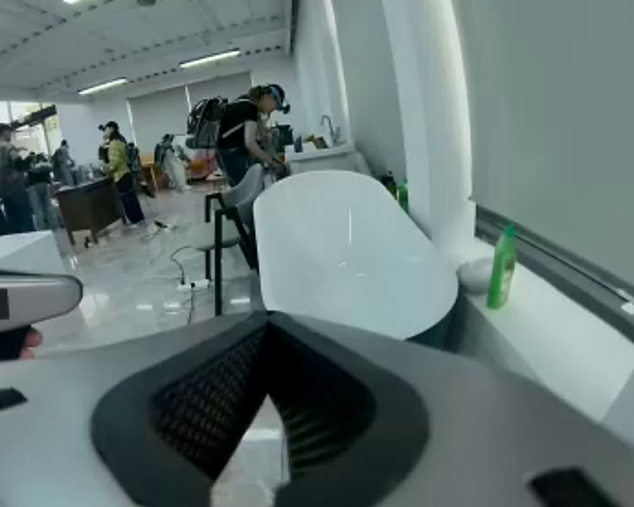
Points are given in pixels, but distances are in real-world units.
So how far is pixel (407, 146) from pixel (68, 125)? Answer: roughly 16.3 ft
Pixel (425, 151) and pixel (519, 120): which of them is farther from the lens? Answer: pixel (425, 151)
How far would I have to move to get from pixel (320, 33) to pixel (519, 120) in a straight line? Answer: roughly 7.5 ft
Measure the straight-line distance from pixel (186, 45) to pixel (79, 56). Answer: roughly 5.7 ft
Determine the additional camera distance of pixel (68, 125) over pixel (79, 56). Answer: roughly 1.7 ft
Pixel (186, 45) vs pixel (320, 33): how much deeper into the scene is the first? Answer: roughly 3.5 ft
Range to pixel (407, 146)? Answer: roughly 3.5 ft
